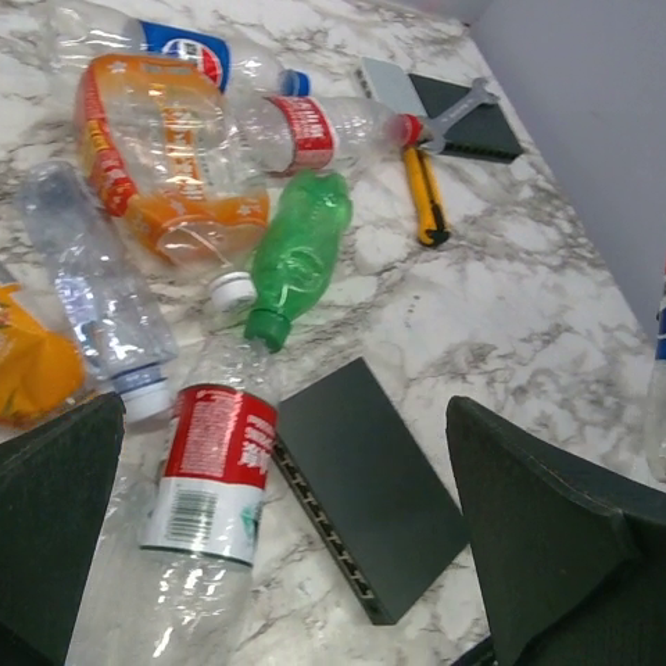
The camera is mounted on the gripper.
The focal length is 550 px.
The left/right displacement of the blue-capped bottle at column 83, row 31 relative to the tool tip is 0.156 m left.
The straight-line distance between the gripper tips and the green bottle at column 296, row 255 is 0.256 m.
